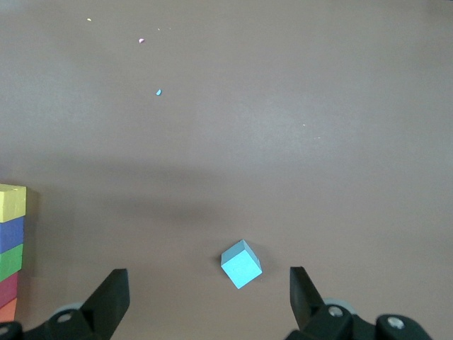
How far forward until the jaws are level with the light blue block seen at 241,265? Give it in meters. Roughly 0.347 meters ahead of the tips.
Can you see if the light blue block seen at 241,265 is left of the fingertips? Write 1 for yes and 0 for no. 0
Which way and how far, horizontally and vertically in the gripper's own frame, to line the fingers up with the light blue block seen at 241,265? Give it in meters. Go 0.040 meters to the right and 0.164 meters down.
